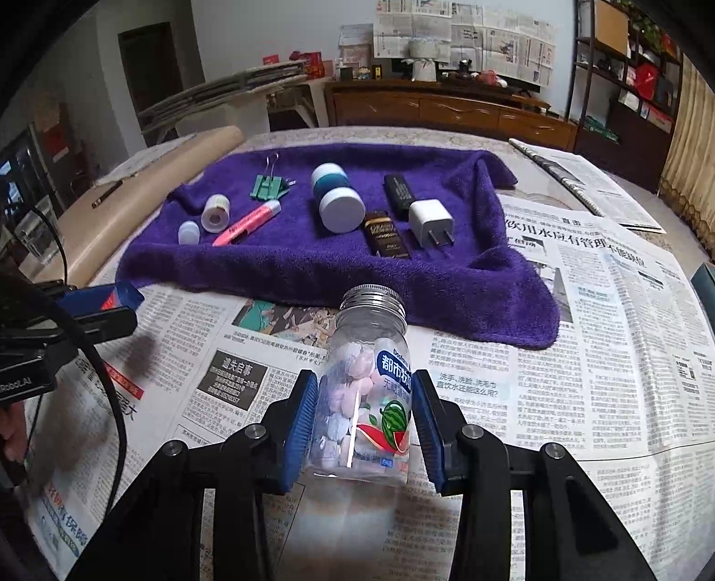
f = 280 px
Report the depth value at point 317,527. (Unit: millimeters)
I'd say 97mm.
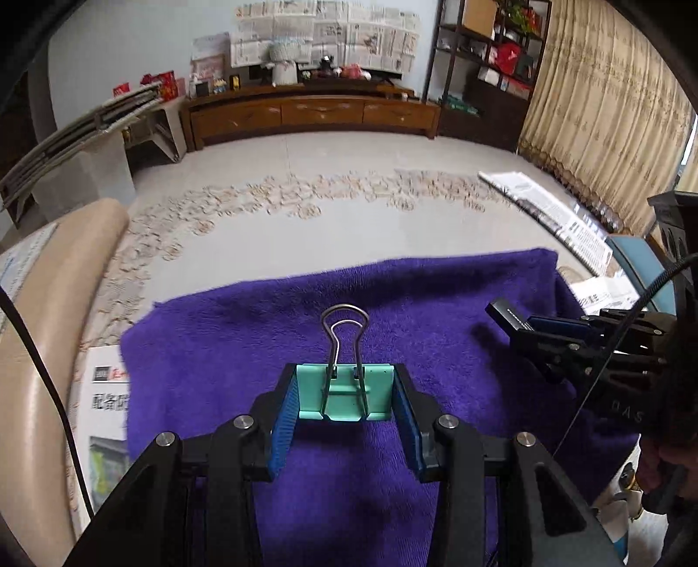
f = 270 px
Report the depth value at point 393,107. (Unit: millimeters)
I'd say 1521mm.
